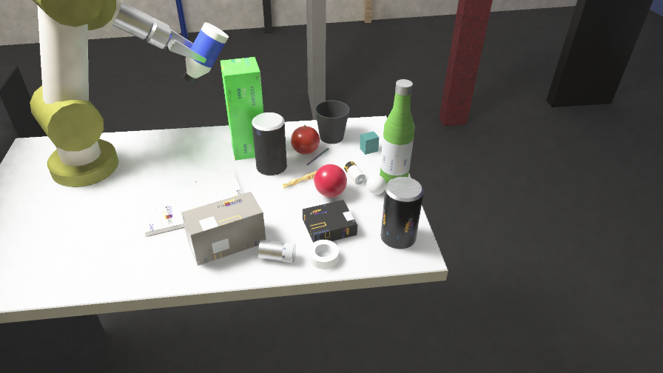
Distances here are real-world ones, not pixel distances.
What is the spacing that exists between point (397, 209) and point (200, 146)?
529mm

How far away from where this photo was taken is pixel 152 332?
170.6 cm

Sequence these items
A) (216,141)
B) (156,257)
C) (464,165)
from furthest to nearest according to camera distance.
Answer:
(464,165) > (216,141) > (156,257)

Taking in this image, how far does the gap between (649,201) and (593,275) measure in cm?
58.5

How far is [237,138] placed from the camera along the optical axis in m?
1.114

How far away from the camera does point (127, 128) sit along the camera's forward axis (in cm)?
263.9

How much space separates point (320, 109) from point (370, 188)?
0.260m

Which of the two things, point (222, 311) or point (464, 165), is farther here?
point (464, 165)

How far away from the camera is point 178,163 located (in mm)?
1139

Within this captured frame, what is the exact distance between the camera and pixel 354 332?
1.715m

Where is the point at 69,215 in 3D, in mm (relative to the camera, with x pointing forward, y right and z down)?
(1005, -505, 56)

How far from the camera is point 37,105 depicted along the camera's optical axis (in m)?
1.009

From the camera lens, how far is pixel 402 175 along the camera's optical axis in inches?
41.42

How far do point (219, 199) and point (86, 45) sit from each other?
0.378 meters

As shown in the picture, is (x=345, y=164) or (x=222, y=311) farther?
(x=222, y=311)

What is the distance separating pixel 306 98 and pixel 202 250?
2092mm

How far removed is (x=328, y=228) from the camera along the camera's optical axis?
3.105ft

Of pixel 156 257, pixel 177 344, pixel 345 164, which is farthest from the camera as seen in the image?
pixel 177 344

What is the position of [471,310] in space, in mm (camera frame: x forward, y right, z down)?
(1790, 482, 426)

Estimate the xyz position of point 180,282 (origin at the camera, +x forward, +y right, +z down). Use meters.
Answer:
(0.881, -0.256, 0.162)

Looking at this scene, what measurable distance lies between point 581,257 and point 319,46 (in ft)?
4.767

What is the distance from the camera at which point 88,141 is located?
1034 millimetres

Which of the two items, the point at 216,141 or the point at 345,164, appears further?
the point at 216,141
